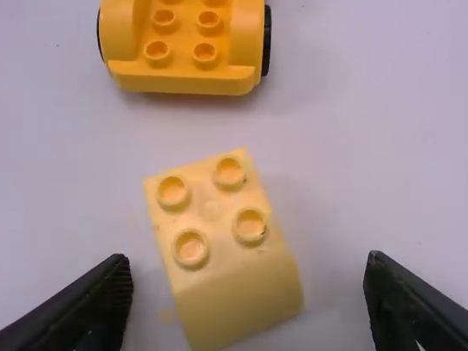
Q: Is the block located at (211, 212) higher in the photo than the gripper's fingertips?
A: Yes
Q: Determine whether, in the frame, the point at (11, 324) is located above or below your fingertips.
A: Below
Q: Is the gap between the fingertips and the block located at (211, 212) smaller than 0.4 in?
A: No
